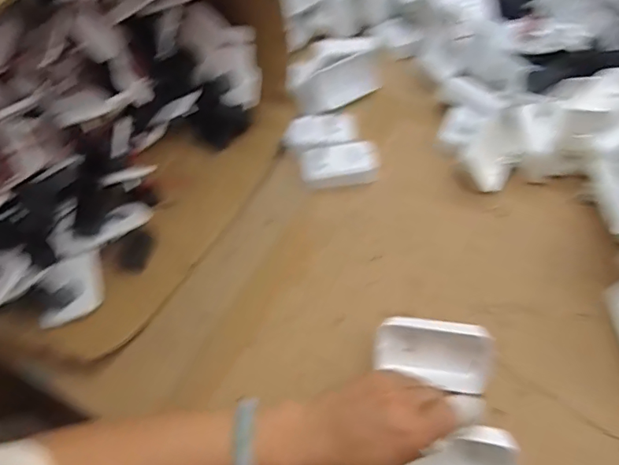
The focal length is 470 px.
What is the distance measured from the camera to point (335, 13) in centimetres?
78.0

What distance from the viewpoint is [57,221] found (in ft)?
1.728

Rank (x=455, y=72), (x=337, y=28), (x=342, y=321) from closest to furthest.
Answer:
(x=342, y=321)
(x=455, y=72)
(x=337, y=28)

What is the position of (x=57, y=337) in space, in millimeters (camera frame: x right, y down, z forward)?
(-251, 105, 464)

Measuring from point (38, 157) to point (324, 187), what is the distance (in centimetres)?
31.4

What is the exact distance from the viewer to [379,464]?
32.3cm

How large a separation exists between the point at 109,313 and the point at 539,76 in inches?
24.24

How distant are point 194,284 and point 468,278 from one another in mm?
298

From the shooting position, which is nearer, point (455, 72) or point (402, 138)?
point (402, 138)

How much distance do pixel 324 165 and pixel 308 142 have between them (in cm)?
5.5

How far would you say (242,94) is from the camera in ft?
2.103

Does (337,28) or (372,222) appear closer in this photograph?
(372,222)

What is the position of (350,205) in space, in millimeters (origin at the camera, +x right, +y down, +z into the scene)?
(50, -33, 566)

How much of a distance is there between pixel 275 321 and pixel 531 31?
0.541 m

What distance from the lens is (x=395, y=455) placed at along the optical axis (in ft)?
1.058

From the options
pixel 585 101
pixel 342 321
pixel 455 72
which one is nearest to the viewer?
pixel 342 321

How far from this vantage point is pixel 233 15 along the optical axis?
0.607 metres

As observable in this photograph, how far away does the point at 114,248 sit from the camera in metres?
0.539

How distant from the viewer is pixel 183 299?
508mm

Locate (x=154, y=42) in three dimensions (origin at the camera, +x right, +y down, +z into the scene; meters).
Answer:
(-0.207, -0.254, 0.623)

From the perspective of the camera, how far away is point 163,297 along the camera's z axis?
0.508 m

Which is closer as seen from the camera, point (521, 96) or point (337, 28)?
point (521, 96)

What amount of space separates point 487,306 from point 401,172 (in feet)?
0.658
